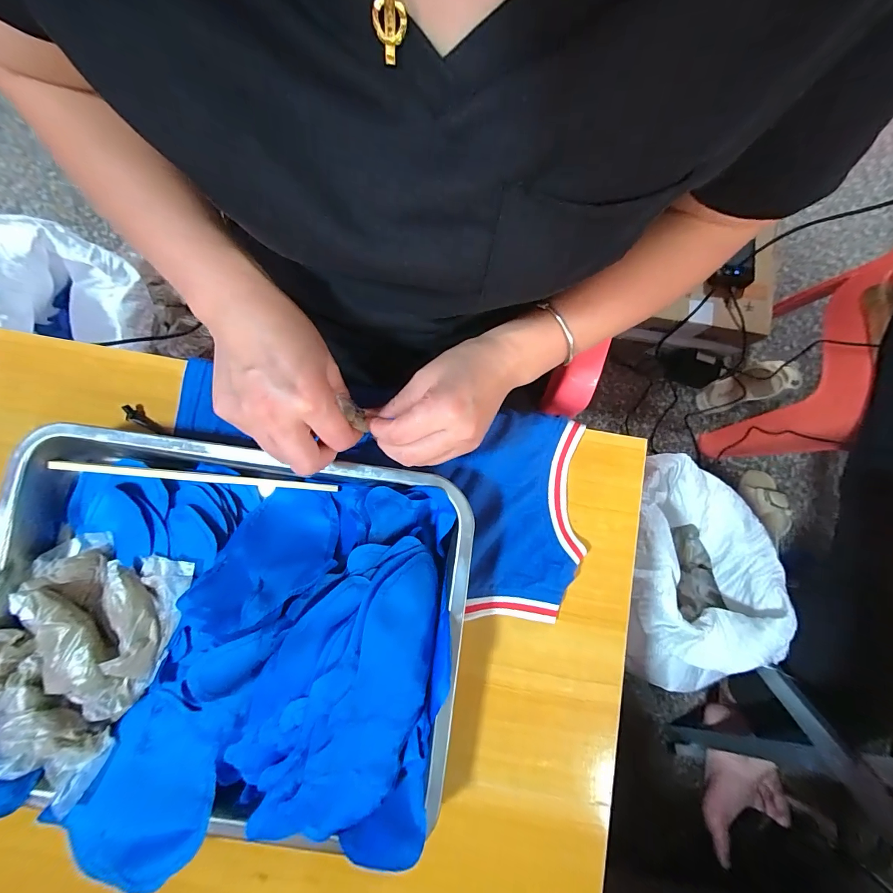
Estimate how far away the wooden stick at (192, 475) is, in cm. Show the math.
Edge pixels: (48, 464), (339, 488)
Real size ≈ 24.5 cm
Apparent size = √((339 − 48)² + (488 − 464)²) = 292 px
Focal length ≈ 370 px
Depth = focal length × real size ÷ apparent size = 370 × 24.5 ÷ 292 = 31.0 cm
